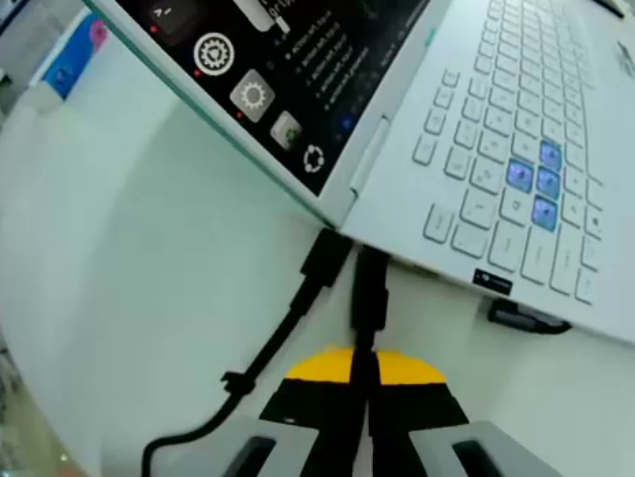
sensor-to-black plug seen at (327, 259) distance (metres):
0.119
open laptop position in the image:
(542, 178)
